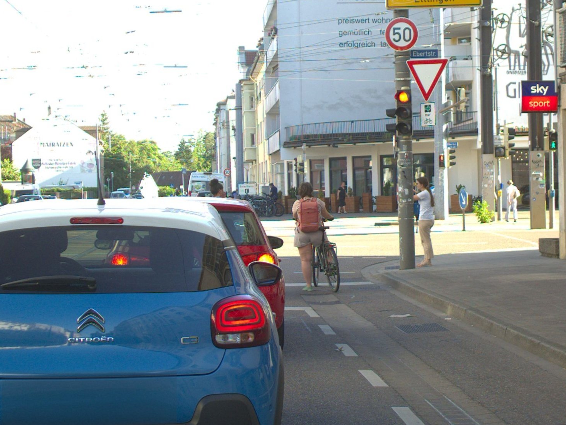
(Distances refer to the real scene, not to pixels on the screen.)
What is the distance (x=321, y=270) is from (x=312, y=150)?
177 ft

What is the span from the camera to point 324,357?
12.2 meters

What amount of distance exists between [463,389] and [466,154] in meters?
58.0

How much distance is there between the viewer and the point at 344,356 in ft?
41.1

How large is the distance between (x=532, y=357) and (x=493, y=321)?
7.37ft

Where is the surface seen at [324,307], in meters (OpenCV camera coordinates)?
(0.56, 1.28, 17.88)

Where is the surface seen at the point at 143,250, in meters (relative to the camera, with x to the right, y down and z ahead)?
(-0.61, 0.16, 5.75)

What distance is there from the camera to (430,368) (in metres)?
11.6

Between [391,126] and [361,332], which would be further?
[391,126]

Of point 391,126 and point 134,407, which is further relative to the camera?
point 391,126

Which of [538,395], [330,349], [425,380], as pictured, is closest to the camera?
[538,395]

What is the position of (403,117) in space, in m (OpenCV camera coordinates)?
(6.76, -5.31, 74.26)

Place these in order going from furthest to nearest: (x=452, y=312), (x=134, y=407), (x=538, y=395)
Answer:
(x=452, y=312) > (x=538, y=395) > (x=134, y=407)

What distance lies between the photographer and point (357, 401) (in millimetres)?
9675

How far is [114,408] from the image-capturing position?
5.53 m

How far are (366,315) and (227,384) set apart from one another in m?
11.1

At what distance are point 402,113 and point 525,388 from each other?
64558mm

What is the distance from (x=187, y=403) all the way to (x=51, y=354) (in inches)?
24.1

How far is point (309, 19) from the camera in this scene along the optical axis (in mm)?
73966

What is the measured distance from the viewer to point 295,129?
2916 inches

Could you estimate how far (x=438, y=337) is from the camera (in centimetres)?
1371

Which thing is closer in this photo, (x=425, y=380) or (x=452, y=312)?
(x=425, y=380)

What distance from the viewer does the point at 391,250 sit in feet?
100
